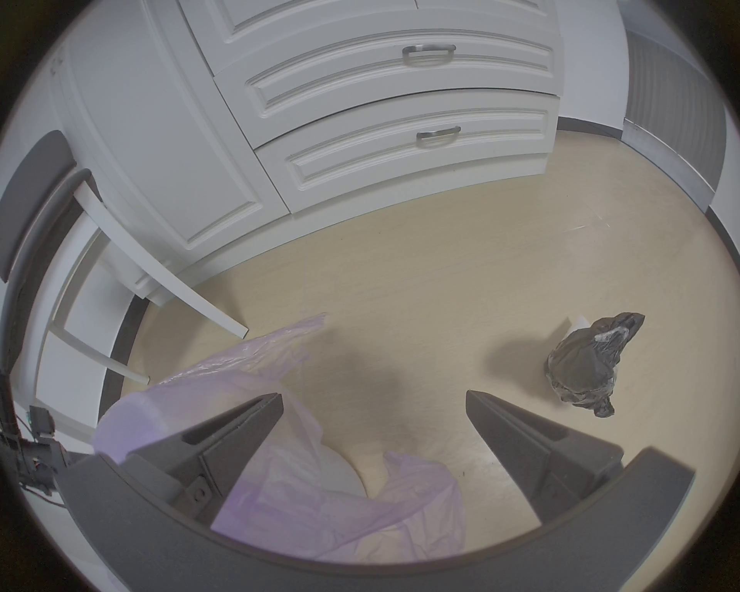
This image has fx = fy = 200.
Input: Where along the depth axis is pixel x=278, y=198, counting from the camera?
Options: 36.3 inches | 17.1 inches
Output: 17.1 inches
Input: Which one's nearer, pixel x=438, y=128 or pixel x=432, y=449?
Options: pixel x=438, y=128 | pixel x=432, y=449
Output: pixel x=432, y=449
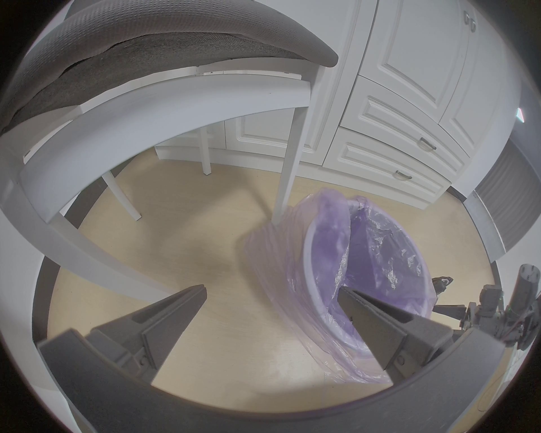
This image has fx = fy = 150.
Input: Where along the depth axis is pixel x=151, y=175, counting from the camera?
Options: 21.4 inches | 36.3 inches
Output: 21.4 inches
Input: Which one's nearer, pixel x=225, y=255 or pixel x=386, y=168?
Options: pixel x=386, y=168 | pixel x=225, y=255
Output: pixel x=225, y=255
